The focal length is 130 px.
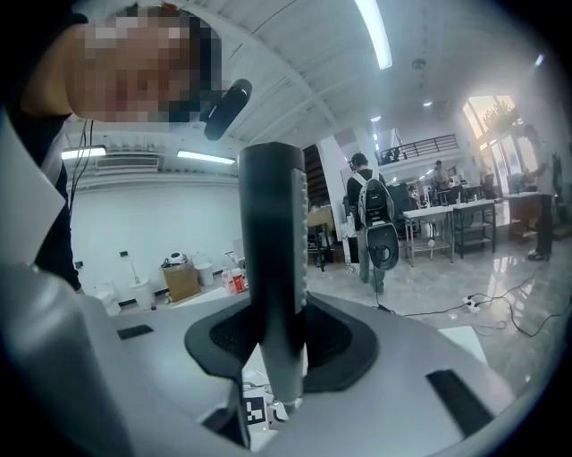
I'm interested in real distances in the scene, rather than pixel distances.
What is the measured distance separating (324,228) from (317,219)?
0.271 m

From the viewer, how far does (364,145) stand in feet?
6.654

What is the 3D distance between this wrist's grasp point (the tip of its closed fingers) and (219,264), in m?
3.977

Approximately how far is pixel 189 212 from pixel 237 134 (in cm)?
225.9

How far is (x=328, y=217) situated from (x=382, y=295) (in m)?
1.791

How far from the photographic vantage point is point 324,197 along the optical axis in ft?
14.674

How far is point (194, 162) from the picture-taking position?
9.052 ft

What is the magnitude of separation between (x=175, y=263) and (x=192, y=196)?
186.7 centimetres

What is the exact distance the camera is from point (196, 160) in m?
2.707

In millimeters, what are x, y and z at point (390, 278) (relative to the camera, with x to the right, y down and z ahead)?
(1459, 732, 1545)

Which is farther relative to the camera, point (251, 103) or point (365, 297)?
point (251, 103)

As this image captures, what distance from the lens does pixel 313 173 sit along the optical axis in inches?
152.72

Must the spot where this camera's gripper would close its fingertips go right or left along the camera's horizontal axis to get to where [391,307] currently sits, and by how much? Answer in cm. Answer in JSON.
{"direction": "right", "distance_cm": 107.5}

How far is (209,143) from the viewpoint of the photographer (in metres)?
2.258

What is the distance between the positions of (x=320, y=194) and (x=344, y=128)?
2441mm

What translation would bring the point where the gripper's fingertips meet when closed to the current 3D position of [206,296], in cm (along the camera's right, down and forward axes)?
(-63.1, 51.2, 80.2)

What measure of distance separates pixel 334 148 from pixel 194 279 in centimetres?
490.8

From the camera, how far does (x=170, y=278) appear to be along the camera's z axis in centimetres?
195.0

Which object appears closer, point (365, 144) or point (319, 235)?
point (365, 144)

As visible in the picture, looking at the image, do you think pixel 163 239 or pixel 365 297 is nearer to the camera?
pixel 365 297

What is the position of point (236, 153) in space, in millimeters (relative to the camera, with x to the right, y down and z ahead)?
(-1199, -1764, 2912)

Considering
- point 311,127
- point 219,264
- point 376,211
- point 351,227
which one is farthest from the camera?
point 219,264

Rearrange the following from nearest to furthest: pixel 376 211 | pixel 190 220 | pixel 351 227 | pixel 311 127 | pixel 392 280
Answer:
pixel 376 211 < pixel 392 280 < pixel 351 227 < pixel 311 127 < pixel 190 220

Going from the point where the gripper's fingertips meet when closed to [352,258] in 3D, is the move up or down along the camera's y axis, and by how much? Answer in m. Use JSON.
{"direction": "down", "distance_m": 0.472}

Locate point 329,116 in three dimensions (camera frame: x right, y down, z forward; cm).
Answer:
(78.7, -199.8, 198.9)

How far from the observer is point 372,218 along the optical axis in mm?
1261

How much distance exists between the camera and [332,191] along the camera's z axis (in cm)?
281.2
